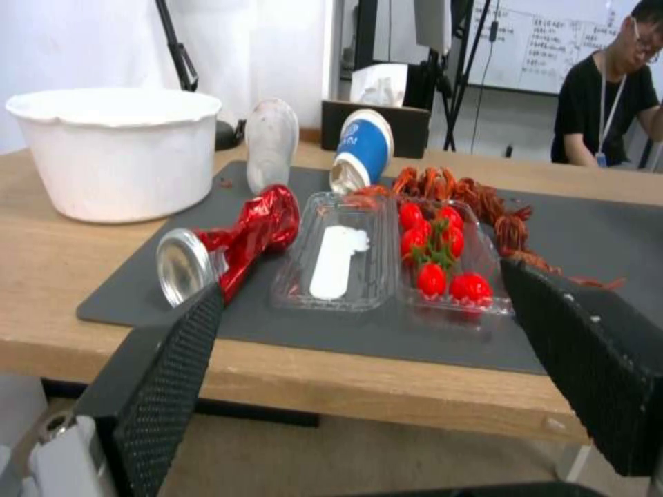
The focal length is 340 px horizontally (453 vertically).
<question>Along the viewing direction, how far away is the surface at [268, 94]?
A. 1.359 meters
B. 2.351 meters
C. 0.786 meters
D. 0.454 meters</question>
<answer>C.</answer>
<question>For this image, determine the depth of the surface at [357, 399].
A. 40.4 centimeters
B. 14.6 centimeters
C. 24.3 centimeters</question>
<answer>C.</answer>
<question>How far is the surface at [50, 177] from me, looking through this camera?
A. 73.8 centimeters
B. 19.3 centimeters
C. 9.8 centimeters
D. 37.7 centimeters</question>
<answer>D.</answer>
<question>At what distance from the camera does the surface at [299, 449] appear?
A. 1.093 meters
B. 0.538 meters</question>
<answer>A.</answer>
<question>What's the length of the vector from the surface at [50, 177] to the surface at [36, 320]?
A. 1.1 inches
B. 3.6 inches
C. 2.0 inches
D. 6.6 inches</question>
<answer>D.</answer>
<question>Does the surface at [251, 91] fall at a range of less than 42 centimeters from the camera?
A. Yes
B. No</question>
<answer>B.</answer>
